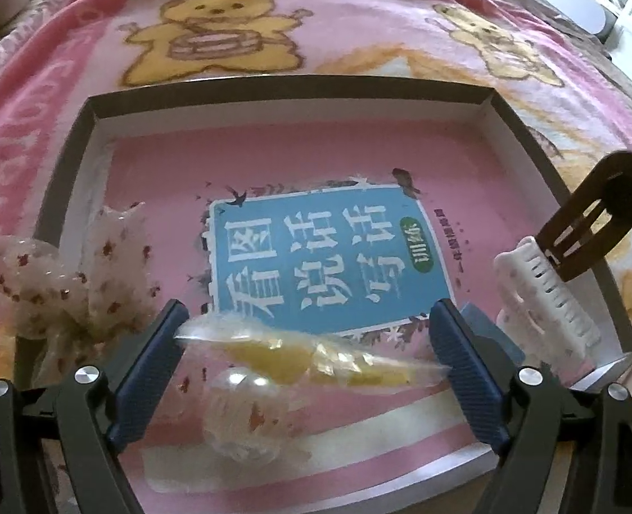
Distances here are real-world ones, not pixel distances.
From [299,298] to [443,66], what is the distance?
29.1 cm

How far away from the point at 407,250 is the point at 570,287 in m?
0.123

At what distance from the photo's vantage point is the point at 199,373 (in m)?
0.141

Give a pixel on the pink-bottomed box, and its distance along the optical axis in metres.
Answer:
[285,88], 0.202 metres

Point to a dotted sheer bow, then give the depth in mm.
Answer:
[83,274], 114 mm

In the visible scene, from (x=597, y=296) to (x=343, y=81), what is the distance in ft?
0.717

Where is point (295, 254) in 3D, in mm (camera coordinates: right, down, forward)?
(-10, -1, 175)

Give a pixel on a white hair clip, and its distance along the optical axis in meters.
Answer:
(547, 291), 0.144 meters

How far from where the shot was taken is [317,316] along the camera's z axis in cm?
16.2

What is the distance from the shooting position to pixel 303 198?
19.2cm

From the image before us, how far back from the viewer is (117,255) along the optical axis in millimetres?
116

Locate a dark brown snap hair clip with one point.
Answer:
[589,218]

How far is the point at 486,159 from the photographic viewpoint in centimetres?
23.4

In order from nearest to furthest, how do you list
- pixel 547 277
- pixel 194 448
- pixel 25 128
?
1. pixel 194 448
2. pixel 547 277
3. pixel 25 128

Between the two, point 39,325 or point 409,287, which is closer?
point 39,325

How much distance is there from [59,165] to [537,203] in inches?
11.88

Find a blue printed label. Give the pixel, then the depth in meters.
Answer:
(325,263), 0.174 meters

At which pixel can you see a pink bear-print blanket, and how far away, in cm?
(218, 26), 28.0 cm

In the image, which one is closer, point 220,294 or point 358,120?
point 220,294

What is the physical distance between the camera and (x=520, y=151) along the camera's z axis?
0.709ft

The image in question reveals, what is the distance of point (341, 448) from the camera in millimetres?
135

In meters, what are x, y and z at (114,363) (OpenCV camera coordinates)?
(-0.051, 0.029, 0.075)

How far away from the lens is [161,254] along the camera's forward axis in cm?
16.5
